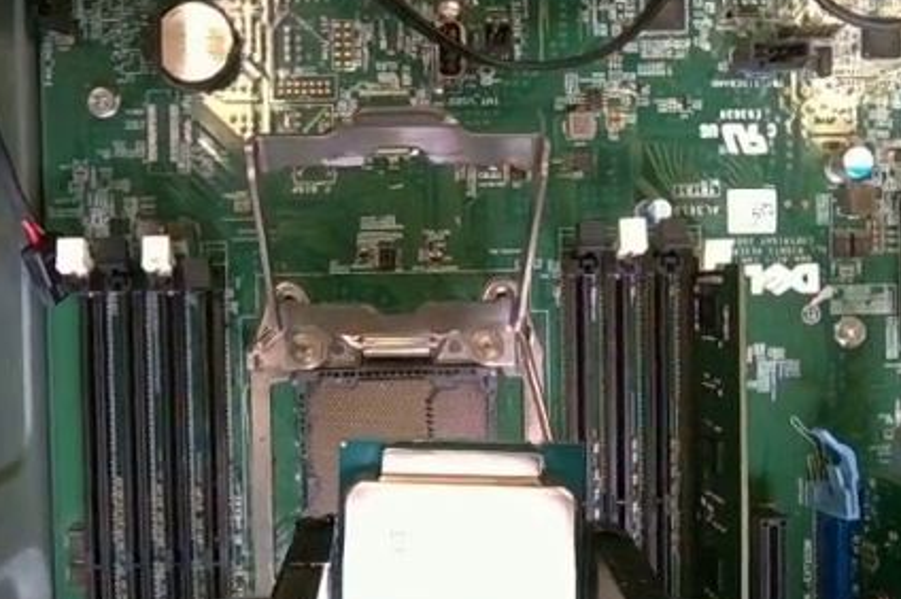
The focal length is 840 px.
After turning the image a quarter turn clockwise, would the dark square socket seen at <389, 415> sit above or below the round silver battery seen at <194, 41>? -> below
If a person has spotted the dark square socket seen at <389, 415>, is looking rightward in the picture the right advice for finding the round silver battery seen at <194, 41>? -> no
